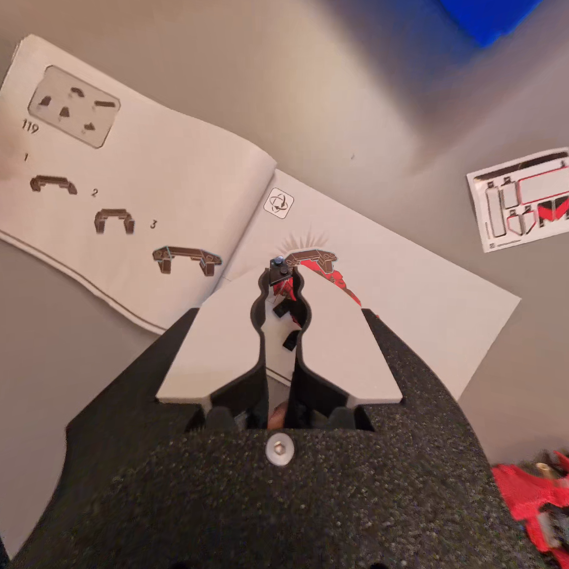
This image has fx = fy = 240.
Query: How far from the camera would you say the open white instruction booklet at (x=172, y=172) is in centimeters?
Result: Roughly 14.8 cm.
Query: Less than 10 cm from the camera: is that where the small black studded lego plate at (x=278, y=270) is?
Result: No
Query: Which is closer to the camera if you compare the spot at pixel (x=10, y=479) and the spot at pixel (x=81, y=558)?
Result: Going with the spot at pixel (x=81, y=558).
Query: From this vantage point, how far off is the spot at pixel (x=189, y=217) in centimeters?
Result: Its depth is about 14.3 cm.
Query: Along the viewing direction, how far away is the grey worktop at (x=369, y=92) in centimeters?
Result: Estimated at 15.6 cm.
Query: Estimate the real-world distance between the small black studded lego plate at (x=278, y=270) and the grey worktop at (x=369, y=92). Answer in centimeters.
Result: Approximately 13.1 cm.
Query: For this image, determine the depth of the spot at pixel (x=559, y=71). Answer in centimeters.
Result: Somewhere near 15.1 cm.
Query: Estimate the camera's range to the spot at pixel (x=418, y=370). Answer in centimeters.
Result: Approximately 7.2 cm.
